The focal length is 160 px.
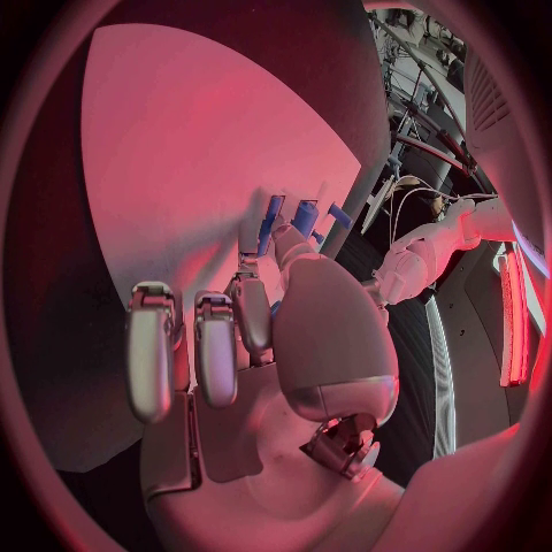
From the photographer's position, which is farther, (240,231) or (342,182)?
(342,182)

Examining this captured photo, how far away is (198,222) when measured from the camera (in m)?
0.092

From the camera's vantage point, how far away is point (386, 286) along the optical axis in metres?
0.273

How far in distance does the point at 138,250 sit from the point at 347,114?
9.36 inches

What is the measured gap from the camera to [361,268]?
1676 millimetres

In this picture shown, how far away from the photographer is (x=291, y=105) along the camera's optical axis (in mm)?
88

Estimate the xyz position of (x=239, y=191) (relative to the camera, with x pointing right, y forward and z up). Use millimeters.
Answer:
(-23, 104, 48)

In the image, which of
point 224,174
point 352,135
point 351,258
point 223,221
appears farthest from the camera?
point 351,258

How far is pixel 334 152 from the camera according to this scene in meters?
0.164

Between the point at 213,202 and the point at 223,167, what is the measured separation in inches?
0.78

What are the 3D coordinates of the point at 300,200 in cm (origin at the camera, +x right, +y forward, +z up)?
(2.7, 13.7, 5.5)

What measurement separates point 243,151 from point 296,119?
0.174 feet

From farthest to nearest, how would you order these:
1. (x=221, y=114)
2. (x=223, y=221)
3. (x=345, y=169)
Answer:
(x=345, y=169)
(x=223, y=221)
(x=221, y=114)

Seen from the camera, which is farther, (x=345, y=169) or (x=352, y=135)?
(x=345, y=169)

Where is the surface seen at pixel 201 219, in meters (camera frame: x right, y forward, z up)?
(-0.046, 0.093, 0.029)

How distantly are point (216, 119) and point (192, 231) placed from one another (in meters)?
0.057

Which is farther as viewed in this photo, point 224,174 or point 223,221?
point 223,221

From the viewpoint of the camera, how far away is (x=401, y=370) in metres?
1.019

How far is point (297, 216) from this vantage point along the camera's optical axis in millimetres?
142

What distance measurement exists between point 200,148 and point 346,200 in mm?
344

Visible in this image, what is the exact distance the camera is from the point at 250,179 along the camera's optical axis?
0.105 m

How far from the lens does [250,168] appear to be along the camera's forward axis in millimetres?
98

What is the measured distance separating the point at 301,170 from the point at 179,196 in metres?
0.117
